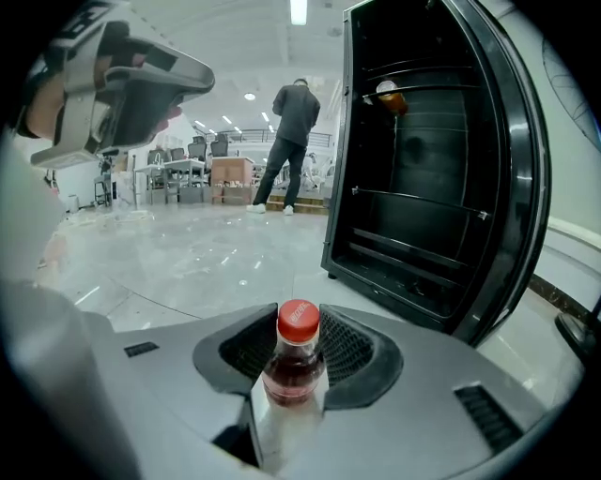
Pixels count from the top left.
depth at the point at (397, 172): 46 cm.
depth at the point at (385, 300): 28 cm.
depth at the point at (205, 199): 243 cm.
